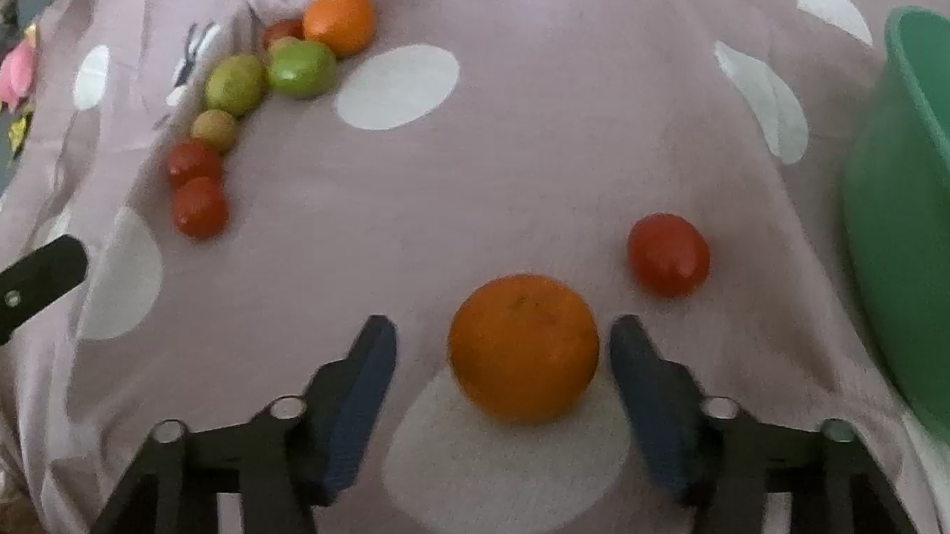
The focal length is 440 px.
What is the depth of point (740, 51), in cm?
18.9
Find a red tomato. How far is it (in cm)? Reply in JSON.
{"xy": [668, 253], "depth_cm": 12.8}
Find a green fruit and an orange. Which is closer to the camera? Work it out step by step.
Green fruit: at (303, 71), depth ≈ 20.8 cm
Orange: at (523, 345), depth ≈ 10.5 cm
Comparison: 10.5 < 20.8
Answer: orange
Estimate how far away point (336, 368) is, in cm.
8.7
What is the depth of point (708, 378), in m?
0.12
